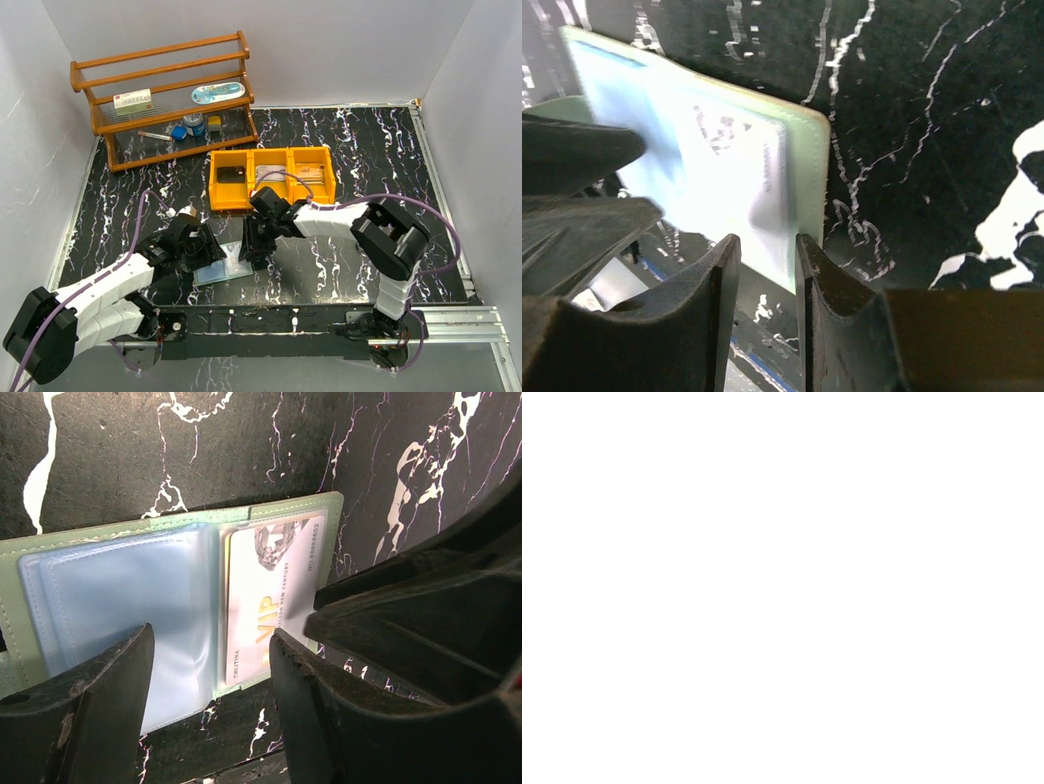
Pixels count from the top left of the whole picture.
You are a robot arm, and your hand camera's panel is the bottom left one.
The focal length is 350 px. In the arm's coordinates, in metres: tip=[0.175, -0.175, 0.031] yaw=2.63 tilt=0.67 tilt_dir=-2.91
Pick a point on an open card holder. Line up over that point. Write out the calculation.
Open card holder: at (119, 588)
Spot straight below the gripper: (193, 619)
Offset right in the image ≈ -0.031 m
Offset up in the image ≈ 0.023 m
Image right, in the arm's axes = (cos(yaw), sin(yaw)) = (cos(2.63), sin(2.63)) = (-0.872, 0.490)
Image up, in the arm's axes = (-sin(yaw), cos(yaw)) = (-0.490, -0.872)
Move = offset right * image right + offset up * image up = -0.031 * (-0.872, 0.490) + 0.023 * (-0.490, -0.872) = (0.016, -0.035) m
New position = tip + move = (0.175, -0.175) + (0.016, -0.035) = (0.191, -0.210) m
Distance to move = sqrt(0.016^2 + (-0.035)^2) = 0.038 m
Lined up to begin with (within 0.02 m)? 0.038 >= 0.02, so no
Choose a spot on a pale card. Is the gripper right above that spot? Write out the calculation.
Pale card: at (266, 596)
Spot straight below the gripper: (193, 619)
Offset right in the image ≈ 0.040 m
Offset up in the image ≈ 0.002 m
Image right, in the arm's axes = (cos(yaw), sin(yaw)) = (cos(2.63), sin(2.63)) = (-0.872, 0.490)
Image up, in the arm's axes = (-sin(yaw), cos(yaw)) = (-0.490, -0.872)
Move = offset right * image right + offset up * image up = 0.040 * (-0.872, 0.490) + 0.002 * (-0.490, -0.872) = (-0.036, 0.018) m
New position = tip + move = (0.175, -0.175) + (-0.036, 0.018) = (0.139, -0.157) m
Distance to move = sqrt((-0.036)^2 + 0.018^2) = 0.040 m
Lined up (within 0.02 m)? 0.040 >= 0.02, so no
